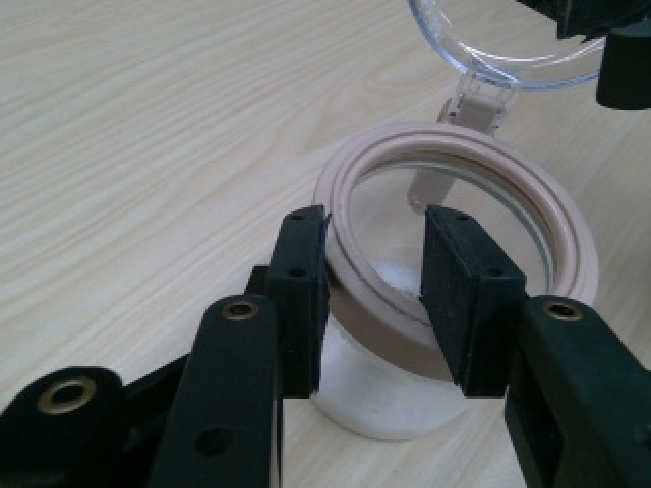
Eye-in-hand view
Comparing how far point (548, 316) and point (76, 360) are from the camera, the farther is point (76, 360).
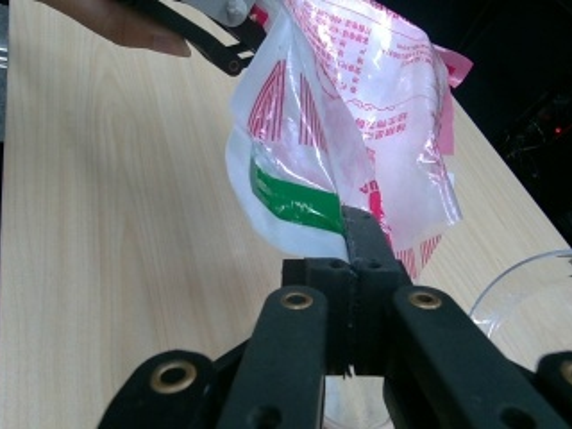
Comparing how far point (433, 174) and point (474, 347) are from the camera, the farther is point (433, 174).
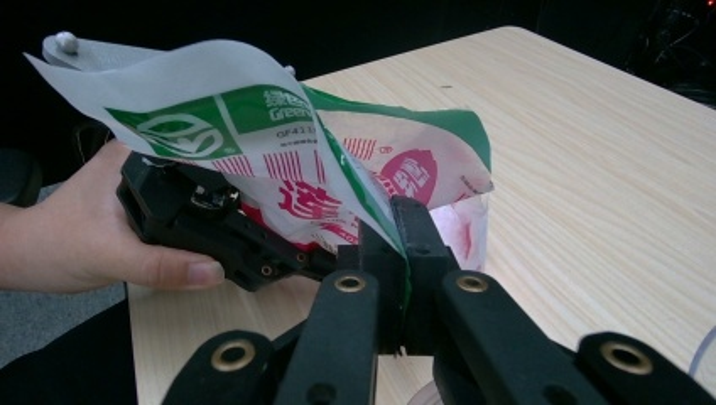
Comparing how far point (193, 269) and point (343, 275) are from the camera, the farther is point (193, 269).
